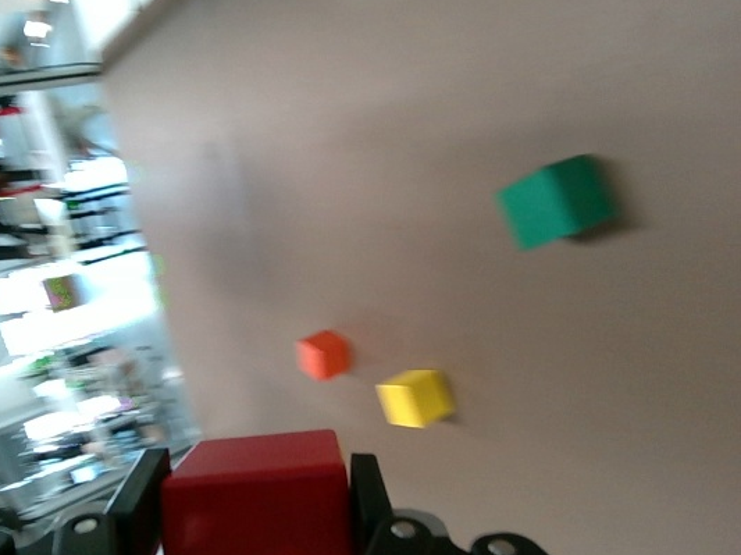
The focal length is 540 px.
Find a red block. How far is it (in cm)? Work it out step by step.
Pixel: (326, 355)
Edges: (298, 355), (349, 355)
Span in the image = 349 − 298 = 51 px
Physical span ≈ 7.5 cm
Distance from the camera = focal length × physical span ÷ span in the image = 540 × 7.5 ÷ 51 = 79.4 cm
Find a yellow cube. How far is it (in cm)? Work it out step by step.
Pixel: (414, 399)
Edges: (385, 413), (445, 385)
Span in the image = √((445 − 385)² + (413 − 385)²) = 66 px
Physical span ≈ 7.6 cm
Distance from the camera = focal length × physical span ÷ span in the image = 540 × 7.6 ÷ 66 = 62.2 cm
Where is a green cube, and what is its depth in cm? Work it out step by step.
Pixel: (563, 199)
Edges: (540, 168), (571, 235)
Span in the image = √((571 − 540)² + (235 − 168)²) = 74 px
Physical span ≈ 5.0 cm
Distance from the camera = focal length × physical span ÷ span in the image = 540 × 5.0 ÷ 74 = 36.5 cm
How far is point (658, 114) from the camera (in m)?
0.338
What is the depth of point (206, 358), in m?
1.398
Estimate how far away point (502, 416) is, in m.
0.539
